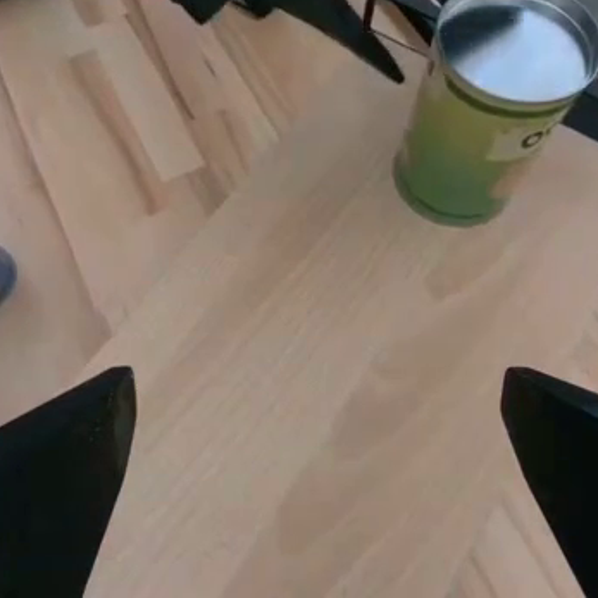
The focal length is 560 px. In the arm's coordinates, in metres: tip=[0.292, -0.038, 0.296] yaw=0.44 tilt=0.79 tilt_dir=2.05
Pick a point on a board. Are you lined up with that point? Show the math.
Board: pixel (350, 374)
Where the gripper would land if it went straight down: (309, 478)
Gap right in the image ≈ 0.022 m
Gap up in the image ≈ 0.048 m
Image right, in the arm's axes = (cos(yaw), sin(yaw)) = (cos(0.44), sin(0.44)) = (0.905, 0.426)
Image up, in the arm's axes = (-sin(yaw), cos(yaw)) = (-0.426, 0.905)
Move = gap right × image right + gap up × image up = 0.022 × (0.905, 0.426) + 0.048 × (-0.426, 0.905) = (-0.001, 0.053) m
Target = tip + move = (0.292, -0.038) + (-0.001, 0.053) = (0.291, 0.015) m
Length of the move = √((-0.001)² + 0.053²) = 0.053 m
Lined up (within 0.02 m)? 0.053 ≥ 0.02, so no
